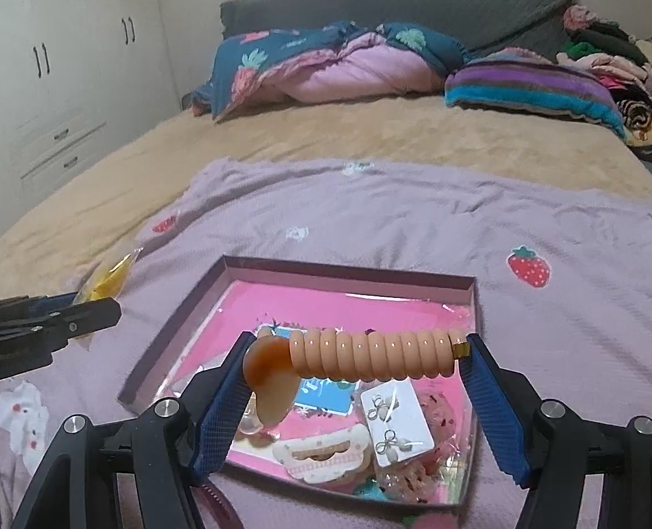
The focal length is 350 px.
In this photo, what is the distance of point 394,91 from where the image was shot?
1.130 metres

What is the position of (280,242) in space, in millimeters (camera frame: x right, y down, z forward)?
(-64, -30, 475)

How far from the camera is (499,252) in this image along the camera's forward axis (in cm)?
39.3

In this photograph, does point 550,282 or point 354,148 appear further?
point 354,148

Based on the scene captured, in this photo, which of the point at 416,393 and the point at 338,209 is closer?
the point at 416,393

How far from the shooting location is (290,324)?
0.363m

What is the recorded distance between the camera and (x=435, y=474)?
20.4 cm

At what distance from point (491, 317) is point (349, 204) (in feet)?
0.949

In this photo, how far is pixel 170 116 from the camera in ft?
8.164

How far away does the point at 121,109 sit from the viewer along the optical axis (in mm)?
2040

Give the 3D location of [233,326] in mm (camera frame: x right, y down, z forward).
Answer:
(-103, 70, 373)

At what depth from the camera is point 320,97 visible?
3.783 feet

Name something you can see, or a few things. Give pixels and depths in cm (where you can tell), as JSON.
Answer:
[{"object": "flat amber pendant", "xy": [270, 378], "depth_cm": 10.6}, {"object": "peach coiled bracelet", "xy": [380, 355]}]

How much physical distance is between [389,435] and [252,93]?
1.284 metres

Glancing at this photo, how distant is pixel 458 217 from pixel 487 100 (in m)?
0.692

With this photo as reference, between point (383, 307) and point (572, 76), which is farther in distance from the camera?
point (572, 76)

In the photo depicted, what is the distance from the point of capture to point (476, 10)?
1.331 meters

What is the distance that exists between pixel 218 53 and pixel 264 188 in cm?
101.3
